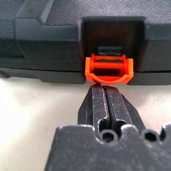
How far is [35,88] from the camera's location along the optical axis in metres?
0.130

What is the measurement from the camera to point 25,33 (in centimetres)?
7.2

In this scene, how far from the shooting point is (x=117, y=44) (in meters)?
0.081

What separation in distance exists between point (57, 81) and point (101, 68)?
46 mm

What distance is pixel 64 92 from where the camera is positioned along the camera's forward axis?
123 mm

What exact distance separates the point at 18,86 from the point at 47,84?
0.028 metres

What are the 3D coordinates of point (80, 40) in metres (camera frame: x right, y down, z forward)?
(-0.002, -0.023, 0.071)

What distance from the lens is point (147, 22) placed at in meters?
0.066

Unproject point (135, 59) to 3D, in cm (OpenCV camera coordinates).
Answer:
(3.0, -1.6, 8.4)

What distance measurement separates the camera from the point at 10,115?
0.120 metres

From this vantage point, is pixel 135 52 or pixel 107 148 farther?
pixel 135 52

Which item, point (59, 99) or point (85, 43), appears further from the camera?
point (59, 99)

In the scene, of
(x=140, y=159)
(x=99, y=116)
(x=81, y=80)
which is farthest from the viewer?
(x=81, y=80)

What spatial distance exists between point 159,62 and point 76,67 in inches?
1.93

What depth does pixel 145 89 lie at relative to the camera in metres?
0.115

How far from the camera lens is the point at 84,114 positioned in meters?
0.067

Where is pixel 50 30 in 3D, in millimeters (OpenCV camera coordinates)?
(-17, -28, 71)

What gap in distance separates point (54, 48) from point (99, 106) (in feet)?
0.125

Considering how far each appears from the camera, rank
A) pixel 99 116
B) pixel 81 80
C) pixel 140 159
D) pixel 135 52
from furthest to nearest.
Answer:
pixel 81 80
pixel 135 52
pixel 99 116
pixel 140 159

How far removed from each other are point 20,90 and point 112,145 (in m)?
0.109

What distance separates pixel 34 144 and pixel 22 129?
1.7cm

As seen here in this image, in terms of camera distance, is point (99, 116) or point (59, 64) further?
point (59, 64)

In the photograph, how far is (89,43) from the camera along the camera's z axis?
3.27 inches
